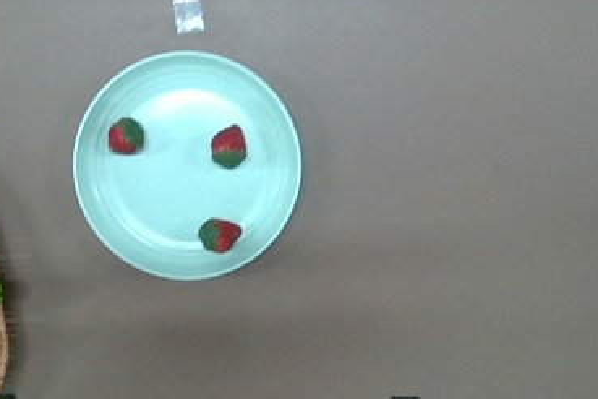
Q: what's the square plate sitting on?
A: plate's round; it's on a plain grey-brown surface
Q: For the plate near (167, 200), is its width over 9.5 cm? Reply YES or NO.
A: YES
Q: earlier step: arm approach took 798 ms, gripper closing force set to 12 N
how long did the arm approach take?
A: 798 ms
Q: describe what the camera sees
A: A pale aqua round plate with three strawberries on it sits on a grey-brown surface, with a shiny bit of tape-like material above it and part of a brown and green object at the left edge.
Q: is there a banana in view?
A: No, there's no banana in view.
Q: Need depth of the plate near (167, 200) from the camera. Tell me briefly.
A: 56.4 cm or so.
